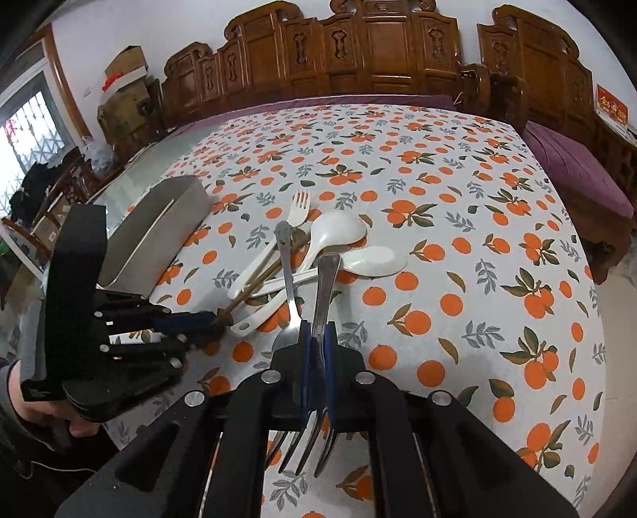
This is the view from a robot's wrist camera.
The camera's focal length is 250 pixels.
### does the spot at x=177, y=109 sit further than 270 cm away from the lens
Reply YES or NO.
NO.

